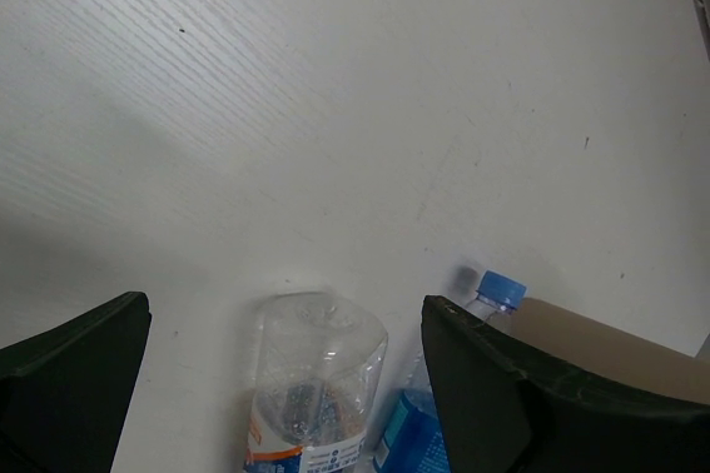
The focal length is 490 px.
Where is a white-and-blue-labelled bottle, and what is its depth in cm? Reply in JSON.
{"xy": [307, 421], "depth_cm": 27.2}
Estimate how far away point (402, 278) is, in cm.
36.1
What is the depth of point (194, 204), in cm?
25.9
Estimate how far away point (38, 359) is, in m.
0.092
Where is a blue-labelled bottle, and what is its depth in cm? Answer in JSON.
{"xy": [422, 439], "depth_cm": 36.1}
